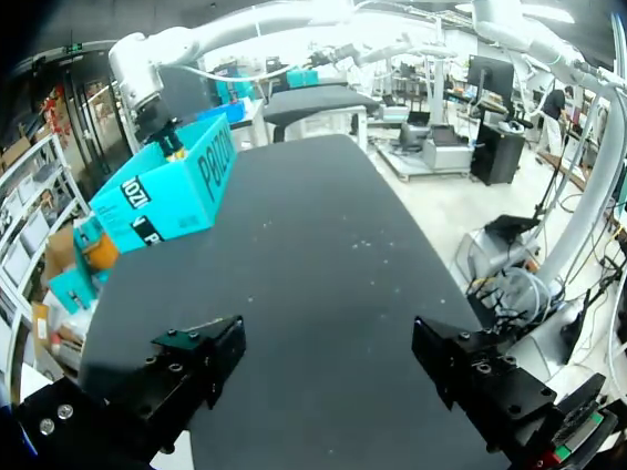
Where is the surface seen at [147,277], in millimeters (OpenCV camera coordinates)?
(-325, 80, 369)

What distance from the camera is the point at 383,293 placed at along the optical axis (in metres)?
0.295

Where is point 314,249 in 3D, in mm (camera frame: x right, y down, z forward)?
(1, 24, 371)

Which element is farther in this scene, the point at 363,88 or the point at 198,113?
the point at 363,88

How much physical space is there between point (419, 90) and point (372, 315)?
13.871 ft

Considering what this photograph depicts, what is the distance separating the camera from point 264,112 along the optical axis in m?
1.304

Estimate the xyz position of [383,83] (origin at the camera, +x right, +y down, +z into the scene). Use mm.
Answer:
(1184, -2661, 3351)

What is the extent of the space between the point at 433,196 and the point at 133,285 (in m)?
1.869

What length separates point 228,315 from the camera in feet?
0.978

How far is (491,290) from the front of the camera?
30.82 inches

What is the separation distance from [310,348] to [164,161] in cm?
78.7

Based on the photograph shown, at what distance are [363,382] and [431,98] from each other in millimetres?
2293

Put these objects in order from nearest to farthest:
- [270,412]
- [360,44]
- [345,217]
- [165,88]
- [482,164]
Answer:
1. [270,412]
2. [345,217]
3. [360,44]
4. [165,88]
5. [482,164]

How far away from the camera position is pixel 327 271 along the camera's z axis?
1.103 feet

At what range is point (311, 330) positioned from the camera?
27.0 centimetres

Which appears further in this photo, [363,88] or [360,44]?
[363,88]

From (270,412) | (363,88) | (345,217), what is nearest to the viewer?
(270,412)

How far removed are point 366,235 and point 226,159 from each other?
45.7 centimetres

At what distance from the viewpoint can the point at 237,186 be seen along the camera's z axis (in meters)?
0.562

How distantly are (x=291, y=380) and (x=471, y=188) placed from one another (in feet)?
6.881

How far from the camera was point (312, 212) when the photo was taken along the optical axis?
44.4 centimetres

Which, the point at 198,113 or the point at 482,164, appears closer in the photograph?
the point at 198,113

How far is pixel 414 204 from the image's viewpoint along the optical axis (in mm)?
1595
